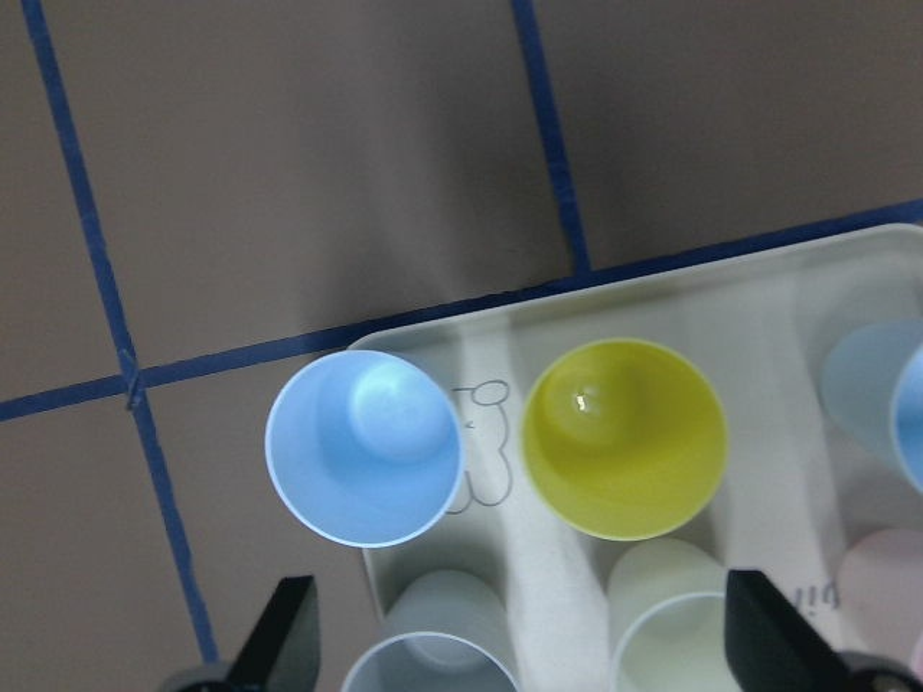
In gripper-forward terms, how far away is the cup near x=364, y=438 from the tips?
167 mm

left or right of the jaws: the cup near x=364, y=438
left

